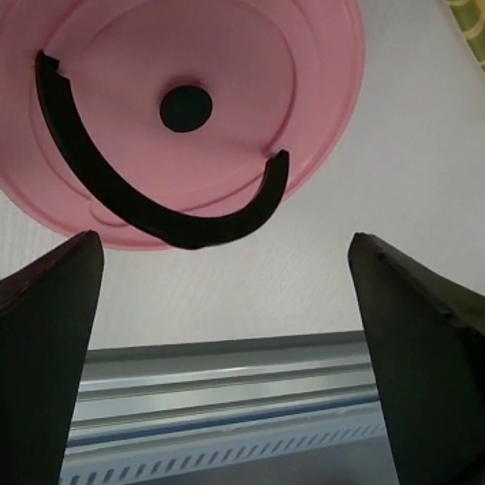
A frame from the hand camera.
Prompt: What's the spacing between the jaw tips and the pink lid located at <181, 0>? Report lengths in metres.
Response: 0.069 m

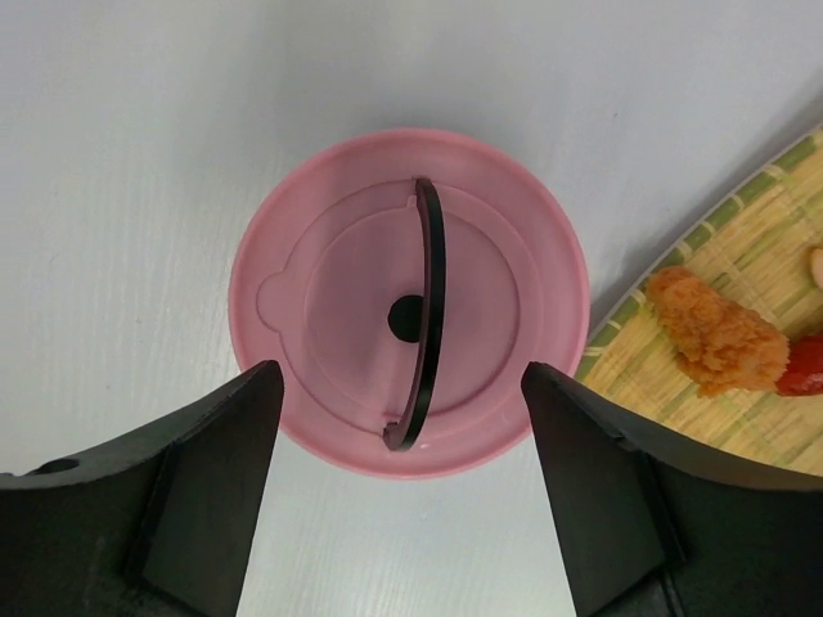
Prompt: What's the spacing between the jaw tips and the black arched handle located at <401, 433>? Report lengths in metres.
Response: 0.016 m

